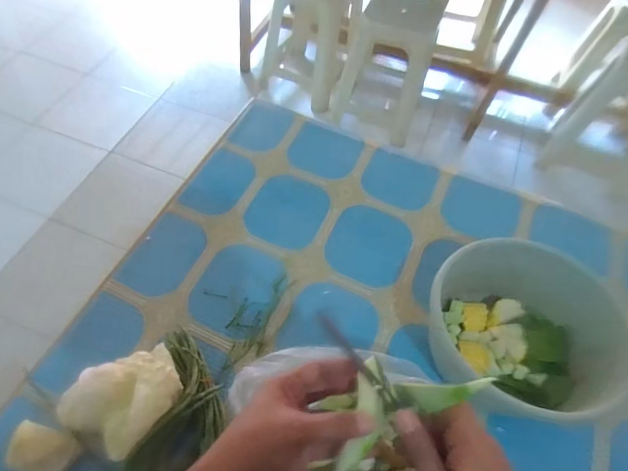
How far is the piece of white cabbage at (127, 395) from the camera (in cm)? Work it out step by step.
Endpoints: (163, 343), (80, 436)
Real span ~ 15.7 cm
Span in pixels = sqrt((163 - 80)**2 + (436 - 343)**2) = 125 px
Focal length ~ 430 px
Distance from the camera = focal length * real span / span in pixels = 430 * 15.7 / 125 = 54.0 cm
